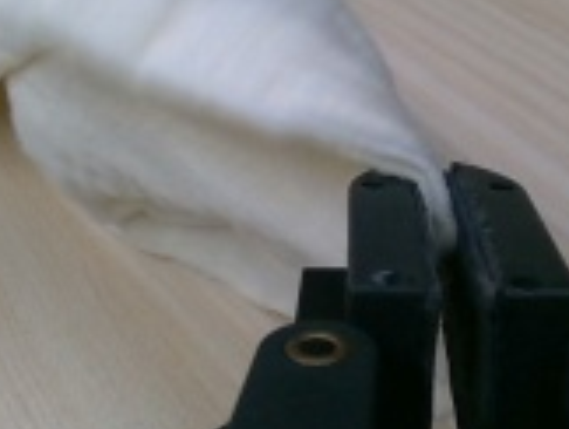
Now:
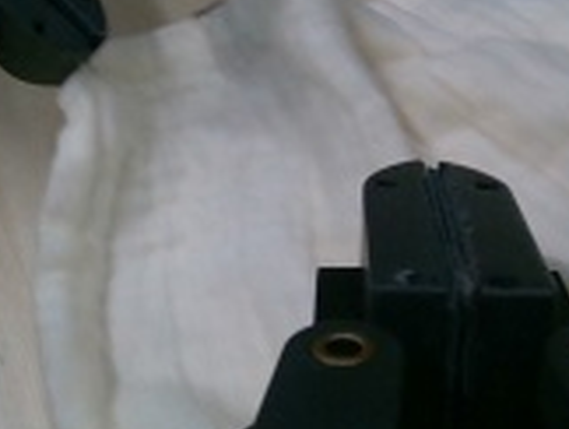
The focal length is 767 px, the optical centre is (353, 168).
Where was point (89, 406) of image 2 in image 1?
out of view
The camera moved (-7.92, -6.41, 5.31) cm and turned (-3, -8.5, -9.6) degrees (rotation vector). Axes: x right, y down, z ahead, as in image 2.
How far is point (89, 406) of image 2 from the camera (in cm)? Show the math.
In image 1: out of view, so can't triangulate
Estimated depth ≈ 16.6 cm
